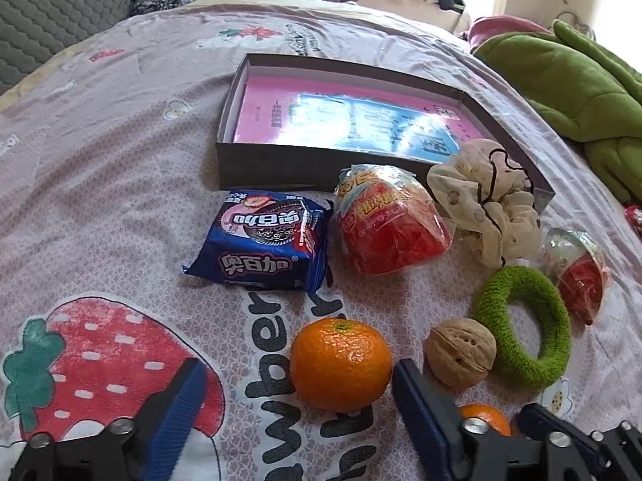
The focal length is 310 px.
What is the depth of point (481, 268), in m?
0.176
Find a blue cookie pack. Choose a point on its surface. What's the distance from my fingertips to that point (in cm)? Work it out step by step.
Where the fingertips would meet: at (301, 362), depth ≈ 13.1 cm
Blue cookie pack: at (266, 241), depth ≈ 14.7 cm
Ahead = object depth - fingertip depth = 14.7 - 13.1 = 1.6 cm
Right of the fingertips ≈ -1.7 cm
Down from the fingertips ≈ -5.4 cm
Distance = √(ahead² + right² + down²) = √(1.6² + (-1.7)² + (-5.4)²) = 5.9 cm
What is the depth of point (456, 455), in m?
0.066
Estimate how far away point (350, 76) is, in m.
0.331
